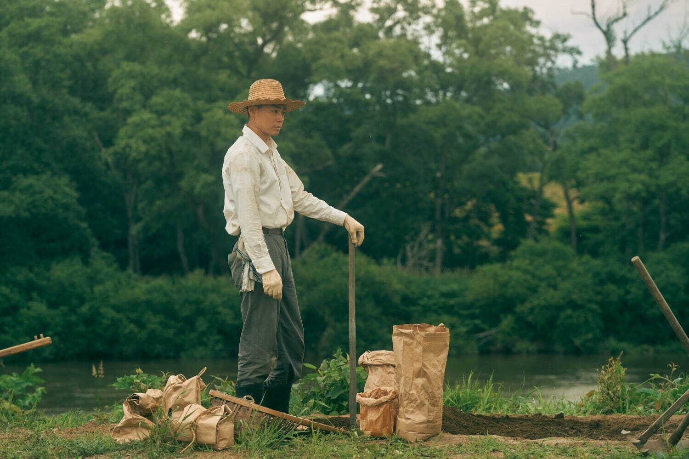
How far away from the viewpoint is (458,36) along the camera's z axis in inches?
1417

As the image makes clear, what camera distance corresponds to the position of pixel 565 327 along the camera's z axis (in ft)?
87.3

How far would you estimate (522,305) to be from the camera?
26906mm

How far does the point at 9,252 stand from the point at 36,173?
282 centimetres

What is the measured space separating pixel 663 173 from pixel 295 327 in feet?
89.3

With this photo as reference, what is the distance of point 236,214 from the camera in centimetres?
475

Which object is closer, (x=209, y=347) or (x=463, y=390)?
(x=463, y=390)

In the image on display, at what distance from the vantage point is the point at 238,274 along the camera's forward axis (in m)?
4.69

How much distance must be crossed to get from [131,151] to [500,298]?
1332 cm

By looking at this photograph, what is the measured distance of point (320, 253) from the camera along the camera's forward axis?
2811 cm

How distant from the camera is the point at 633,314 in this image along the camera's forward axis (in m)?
27.9

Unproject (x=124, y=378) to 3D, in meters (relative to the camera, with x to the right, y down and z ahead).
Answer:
(-1.53, 1.03, 5.79)

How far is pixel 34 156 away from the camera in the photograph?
91.2ft

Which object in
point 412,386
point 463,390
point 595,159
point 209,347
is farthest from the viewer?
point 595,159

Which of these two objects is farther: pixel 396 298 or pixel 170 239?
pixel 170 239

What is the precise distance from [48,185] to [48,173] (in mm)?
604

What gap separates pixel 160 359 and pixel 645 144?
62.0ft

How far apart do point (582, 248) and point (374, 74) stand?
11185 millimetres

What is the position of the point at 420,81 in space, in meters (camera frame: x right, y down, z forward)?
(3.03, -5.90, 33.31)

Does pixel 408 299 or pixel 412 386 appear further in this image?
pixel 408 299

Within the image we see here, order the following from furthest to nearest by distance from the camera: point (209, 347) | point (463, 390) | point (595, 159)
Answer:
point (595, 159) → point (209, 347) → point (463, 390)

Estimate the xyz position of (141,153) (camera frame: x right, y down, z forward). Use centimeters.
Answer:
(-674, -253, 2769)

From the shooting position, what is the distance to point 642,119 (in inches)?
1195
